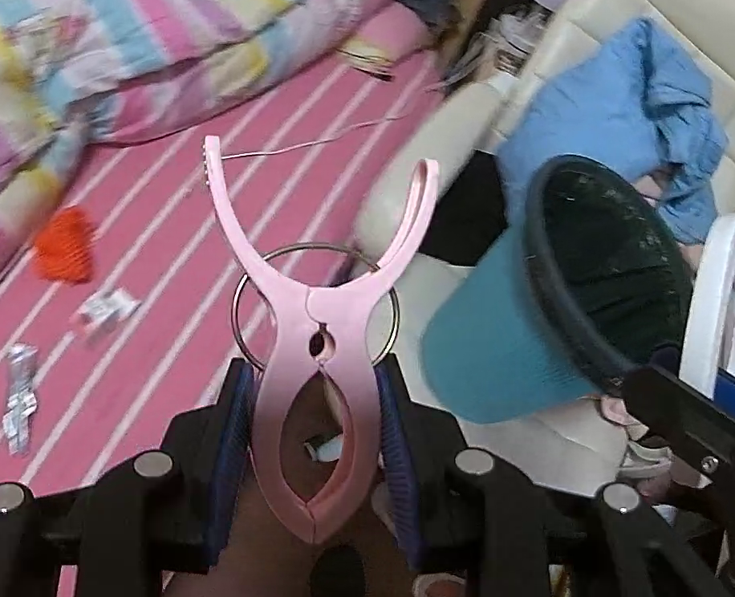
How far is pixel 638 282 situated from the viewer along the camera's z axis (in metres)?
0.58

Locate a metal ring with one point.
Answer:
[396,310]

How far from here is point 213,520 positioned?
7.3 centimetres

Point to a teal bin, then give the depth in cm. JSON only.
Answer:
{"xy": [517, 335], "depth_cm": 49.0}

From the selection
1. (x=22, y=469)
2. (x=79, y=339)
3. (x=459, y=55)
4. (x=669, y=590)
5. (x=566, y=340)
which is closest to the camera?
(x=669, y=590)

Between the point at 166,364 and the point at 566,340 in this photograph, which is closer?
the point at 566,340

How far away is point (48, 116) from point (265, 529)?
2.908ft

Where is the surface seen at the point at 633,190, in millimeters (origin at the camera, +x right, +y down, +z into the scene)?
(338, -125, 547)

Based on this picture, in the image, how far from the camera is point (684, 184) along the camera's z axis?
0.62 metres

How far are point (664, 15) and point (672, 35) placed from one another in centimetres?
3.7

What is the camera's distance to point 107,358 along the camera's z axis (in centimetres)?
55.5

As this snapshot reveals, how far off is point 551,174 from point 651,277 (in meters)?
0.21

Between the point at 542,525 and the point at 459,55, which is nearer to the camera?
the point at 542,525

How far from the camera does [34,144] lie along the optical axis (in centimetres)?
53.0

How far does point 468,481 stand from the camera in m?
0.08

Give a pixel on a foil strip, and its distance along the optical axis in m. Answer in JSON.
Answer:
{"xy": [20, 391], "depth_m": 0.489}

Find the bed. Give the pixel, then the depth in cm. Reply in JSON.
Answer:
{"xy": [172, 223], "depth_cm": 66.1}

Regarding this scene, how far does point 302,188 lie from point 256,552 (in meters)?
0.75

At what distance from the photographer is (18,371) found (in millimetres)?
500

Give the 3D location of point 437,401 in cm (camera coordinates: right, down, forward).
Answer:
(9.9, 14.4, 67.4)

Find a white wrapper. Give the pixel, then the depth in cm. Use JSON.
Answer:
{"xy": [104, 311], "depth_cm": 54.6}

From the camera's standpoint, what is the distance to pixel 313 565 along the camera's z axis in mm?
960
